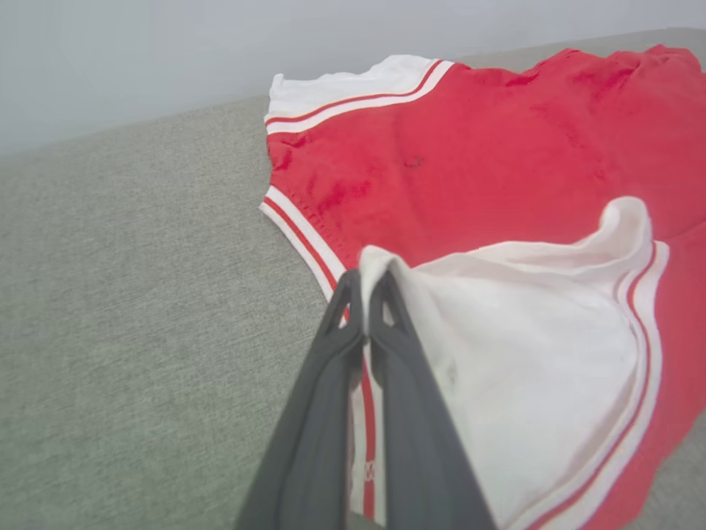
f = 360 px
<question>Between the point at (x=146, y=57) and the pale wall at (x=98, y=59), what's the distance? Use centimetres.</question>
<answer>4.7 cm</answer>
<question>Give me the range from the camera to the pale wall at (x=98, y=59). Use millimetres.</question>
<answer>388 mm</answer>
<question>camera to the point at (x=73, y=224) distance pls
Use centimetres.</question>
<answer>21.2 cm</answer>
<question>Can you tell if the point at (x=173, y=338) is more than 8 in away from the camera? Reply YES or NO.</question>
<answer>NO</answer>
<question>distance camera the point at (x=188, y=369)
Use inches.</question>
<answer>6.2 in</answer>
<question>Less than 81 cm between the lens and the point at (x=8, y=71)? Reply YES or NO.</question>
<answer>YES</answer>
